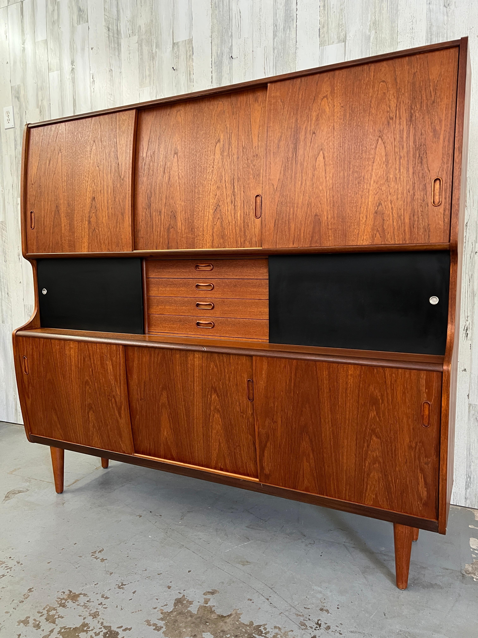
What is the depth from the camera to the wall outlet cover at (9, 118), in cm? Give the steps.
Edge pixels: (8, 106), (9, 128)
Physical size across the view ≈ 15.7 cm
Size in pixels = √((9 − 8)² + (128 − 106)²) = 22 px
Focal length ≈ 450 px
Distance = focal length × physical size / size in pixels = 450 × 15.7 / 22 = 321.1 cm
